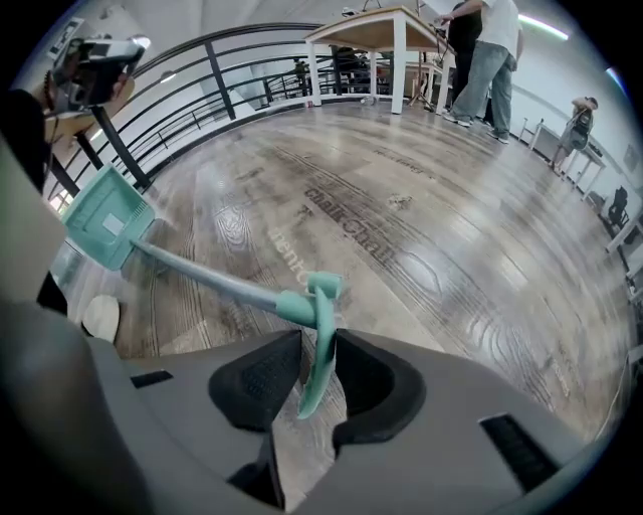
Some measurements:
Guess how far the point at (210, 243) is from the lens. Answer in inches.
8.7 inches
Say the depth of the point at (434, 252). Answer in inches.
6.6 inches
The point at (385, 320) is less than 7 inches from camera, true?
Yes
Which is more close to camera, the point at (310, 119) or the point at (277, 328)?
The point at (277, 328)
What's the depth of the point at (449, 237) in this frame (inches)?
7.0 inches
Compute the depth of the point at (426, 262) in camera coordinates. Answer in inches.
6.4 inches
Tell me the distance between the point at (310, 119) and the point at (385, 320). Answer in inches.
41.0 inches
